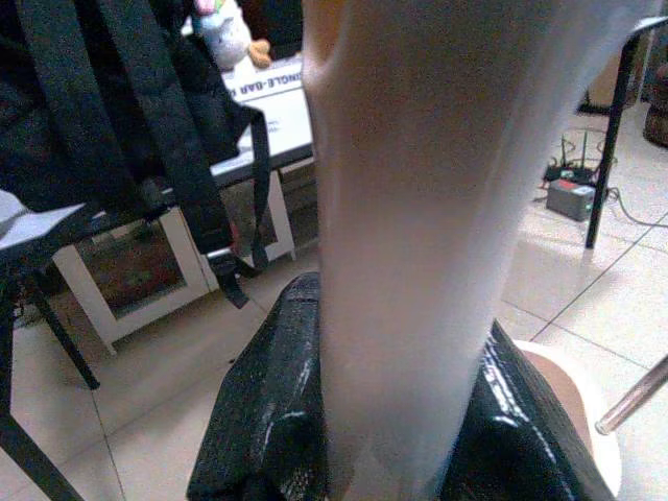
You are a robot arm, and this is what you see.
Operator: quick q: the surface at (121,454) under 200 cm from the cam?
Robot: Yes.
Operator: distance from camera to the surface at (238,122)? Use a full sentence.
Robot: The camera's distance to the surface at (238,122) comes out to 56.0 cm.
Operator: Next: the surface at (532,61) or the surface at (135,75), which is closer to the camera? Use a full sentence.
Robot: Of the surface at (532,61) and the surface at (135,75), nearest the camera position is the surface at (532,61).
Operator: I need to know which of the surface at (181,145) and the surface at (134,444) is farther from the camera. Use a full sentence.
Robot: Between the surface at (181,145) and the surface at (134,444), the greater distance from the camera belongs to the surface at (134,444).
Operator: Where along the depth axis is the surface at (89,432), counting from the camera? Use a full sentence.
Robot: The range from the camera to the surface at (89,432) is 102.6 cm.
Operator: If I drew a straight line from the surface at (121,454) to the surface at (532,61), how long would it be? Use a full sentence.
Robot: A string stretched from the surface at (121,454) to the surface at (532,61) would measure 116.2 cm.
